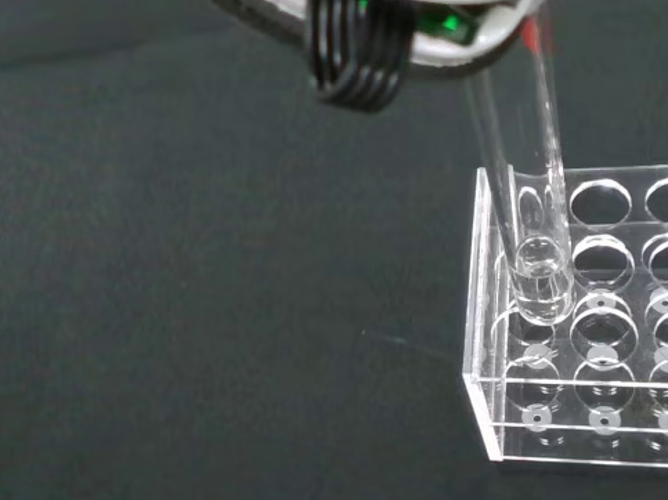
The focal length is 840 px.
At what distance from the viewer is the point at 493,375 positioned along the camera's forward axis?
0.28 metres

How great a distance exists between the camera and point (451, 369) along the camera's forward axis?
338mm

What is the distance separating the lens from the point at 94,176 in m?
0.46

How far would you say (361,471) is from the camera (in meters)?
0.33

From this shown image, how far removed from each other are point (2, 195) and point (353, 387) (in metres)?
0.24

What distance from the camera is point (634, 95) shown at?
38.3cm

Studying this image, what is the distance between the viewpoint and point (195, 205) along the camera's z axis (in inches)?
16.67

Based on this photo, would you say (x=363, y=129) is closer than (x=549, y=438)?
No

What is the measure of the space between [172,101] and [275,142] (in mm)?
75

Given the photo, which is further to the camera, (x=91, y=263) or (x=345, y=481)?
(x=91, y=263)

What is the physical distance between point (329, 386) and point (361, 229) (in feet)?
0.25

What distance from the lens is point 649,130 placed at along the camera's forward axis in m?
0.37

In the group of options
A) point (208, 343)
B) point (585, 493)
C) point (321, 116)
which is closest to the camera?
point (585, 493)

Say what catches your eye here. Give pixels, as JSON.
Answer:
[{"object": "test tube", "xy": [529, 187]}, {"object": "rack", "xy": [645, 330]}]

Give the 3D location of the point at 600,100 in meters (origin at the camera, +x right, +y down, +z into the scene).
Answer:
(0.124, -0.070, 0.387)

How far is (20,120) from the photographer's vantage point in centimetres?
49.5

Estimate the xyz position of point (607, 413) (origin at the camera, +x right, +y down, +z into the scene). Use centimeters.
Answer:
(9.9, 5.9, 30.3)

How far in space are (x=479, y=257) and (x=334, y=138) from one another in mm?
164
